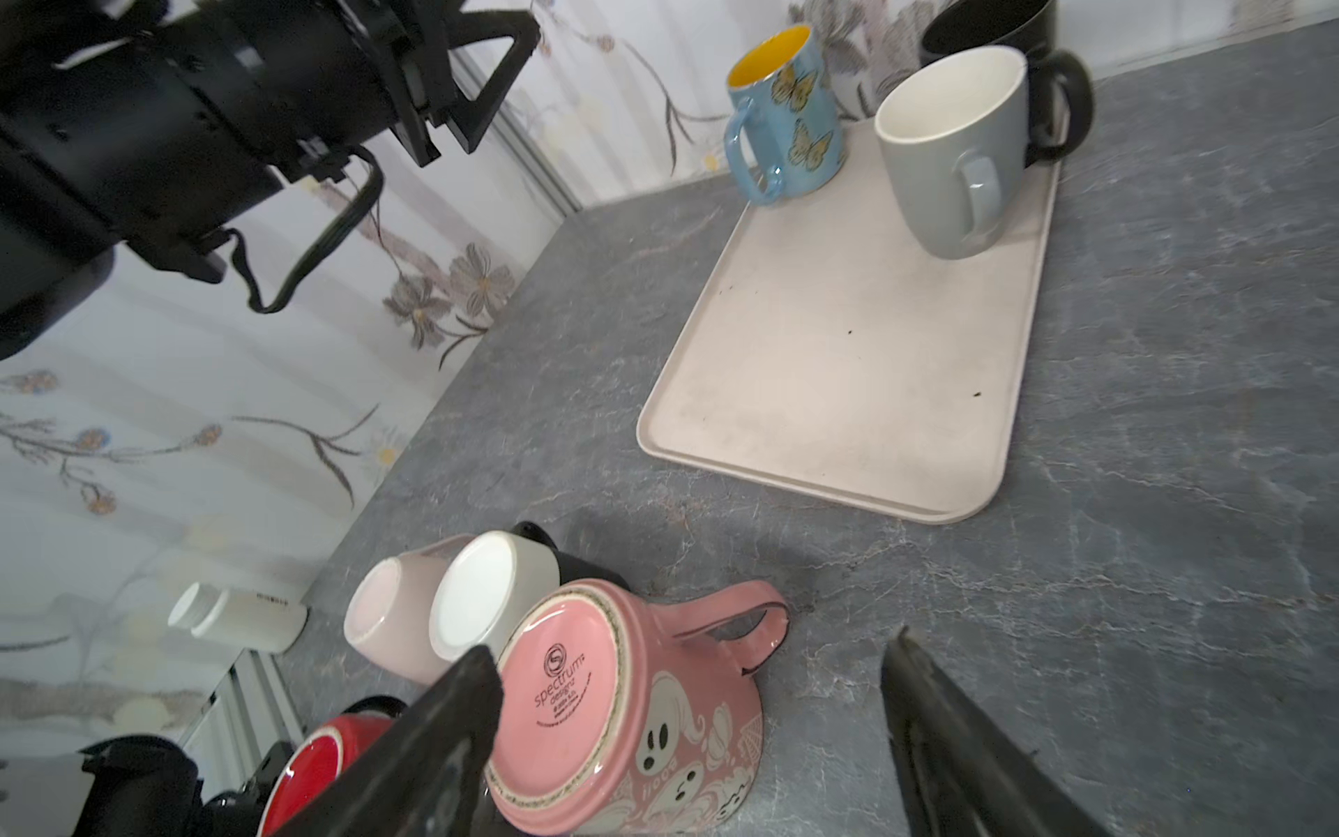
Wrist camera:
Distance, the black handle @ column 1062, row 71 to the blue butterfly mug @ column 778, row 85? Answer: About 20.2 centimetres apart.
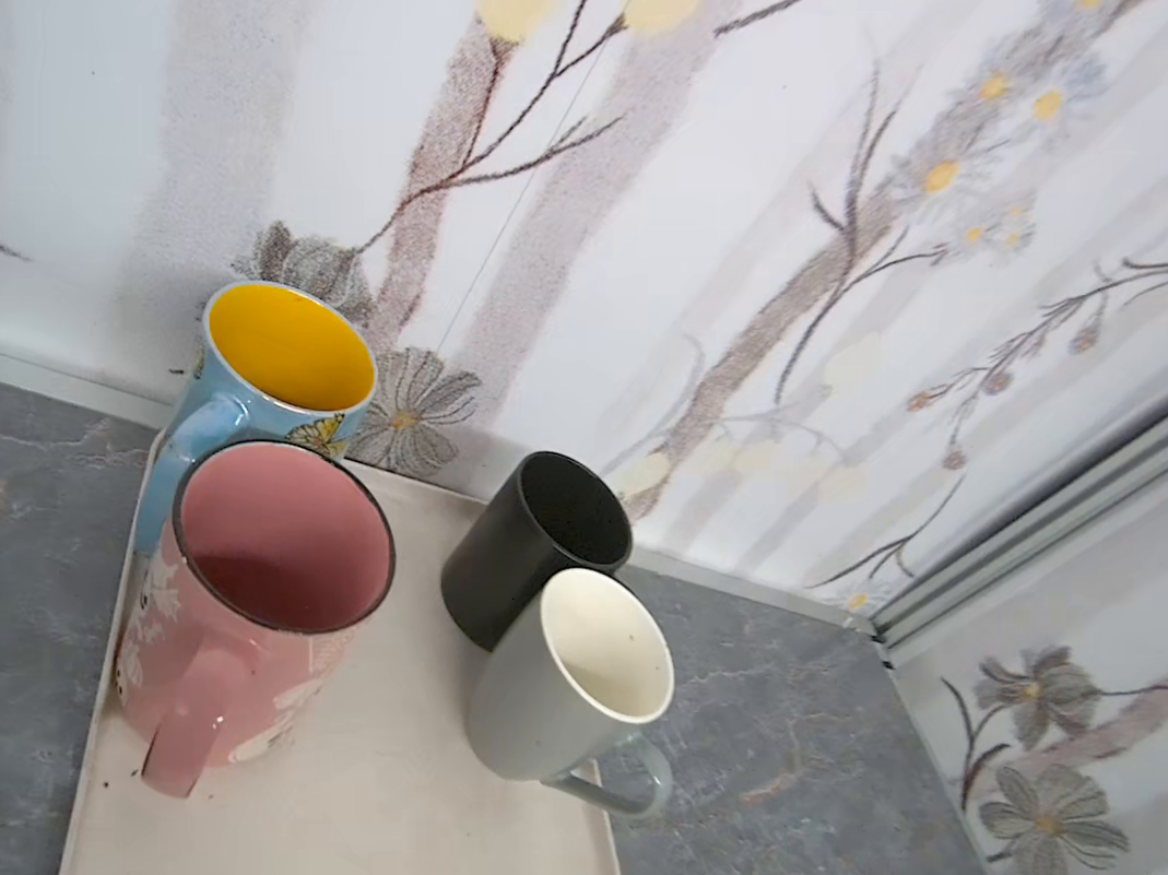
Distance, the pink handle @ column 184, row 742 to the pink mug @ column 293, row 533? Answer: About 9.2 centimetres apart.
